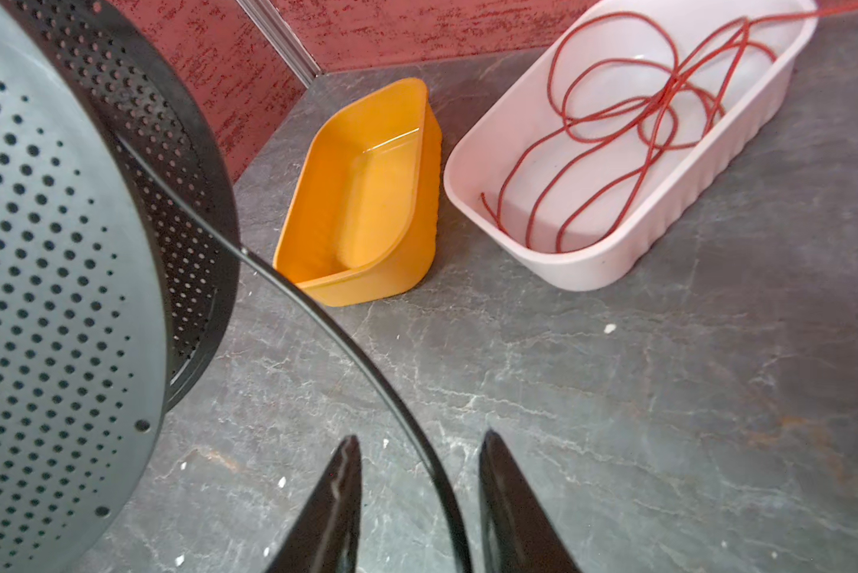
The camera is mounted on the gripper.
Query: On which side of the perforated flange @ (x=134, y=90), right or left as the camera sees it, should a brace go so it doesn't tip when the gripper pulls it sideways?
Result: right
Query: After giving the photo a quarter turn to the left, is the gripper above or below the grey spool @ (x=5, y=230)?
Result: above
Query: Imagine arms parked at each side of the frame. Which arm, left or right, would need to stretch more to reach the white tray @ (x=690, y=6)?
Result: left
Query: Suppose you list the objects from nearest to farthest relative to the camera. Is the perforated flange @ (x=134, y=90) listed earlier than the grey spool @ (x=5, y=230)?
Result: no
